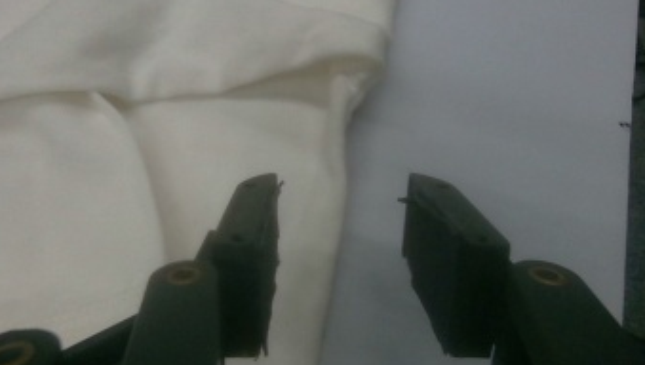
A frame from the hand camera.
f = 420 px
### Tell me how far into the scene the cloth located at (x=94, y=187) sits, measured from the camera. [inches] Don't use digits.
five inches

### Which of the spot at pixel (x=71, y=257) and the spot at pixel (x=208, y=18) is the camera farther from?
the spot at pixel (x=208, y=18)

### The spot at pixel (x=134, y=172) or the spot at pixel (x=476, y=333), farther from camera?
the spot at pixel (x=134, y=172)

### Estimate how far from the lens the spot at pixel (x=124, y=227) is. [inches] Don't use digits.
five inches

